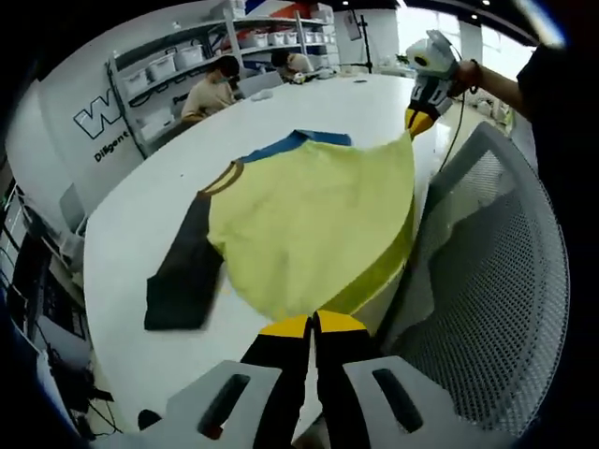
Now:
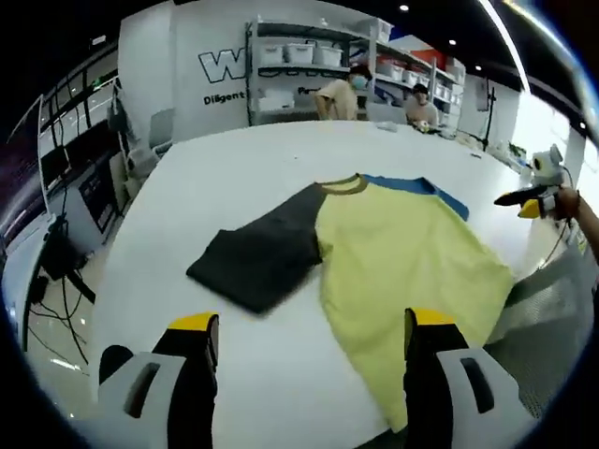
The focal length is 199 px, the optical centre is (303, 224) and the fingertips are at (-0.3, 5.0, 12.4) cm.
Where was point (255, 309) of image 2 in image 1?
[197, 325]
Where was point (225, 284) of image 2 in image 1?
[171, 320]
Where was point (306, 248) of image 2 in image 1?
[208, 255]
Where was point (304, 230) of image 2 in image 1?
[202, 241]
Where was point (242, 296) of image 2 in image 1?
[185, 320]
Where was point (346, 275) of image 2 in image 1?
[244, 259]
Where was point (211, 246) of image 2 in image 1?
[149, 296]
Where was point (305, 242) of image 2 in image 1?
[205, 251]
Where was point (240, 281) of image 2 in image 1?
[177, 311]
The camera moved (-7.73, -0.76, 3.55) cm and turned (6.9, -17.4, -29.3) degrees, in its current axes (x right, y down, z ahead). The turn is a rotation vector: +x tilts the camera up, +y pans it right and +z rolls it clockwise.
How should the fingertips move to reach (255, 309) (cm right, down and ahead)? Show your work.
Match in image 1: (197, 325)
Lens distortion: too large to triangulate
Depth by eye ≈ 19.7 cm
Right of the camera ≈ -5.2 cm
Down from the camera ≈ 9.2 cm
From the fingertips = (right, down, depth) - fingertips = (-5.2, 9.2, 19.7) - (-0.3, 5.0, 12.4) = (-4.9, 4.2, 7.3) cm
Between the fingers? no
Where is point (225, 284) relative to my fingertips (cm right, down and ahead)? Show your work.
Match in image 1: (171, 320)
Lens distortion: too large to triangulate
Depth by eye ≈ 21.9 cm
Right of the camera ≈ -9.5 cm
Down from the camera ≈ 7.3 cm
From the fingertips = (right, down, depth) - fingertips = (-9.5, 7.3, 21.9) - (-0.3, 5.0, 12.4) = (-9.2, 2.3, 9.5) cm
Between the fingers? no
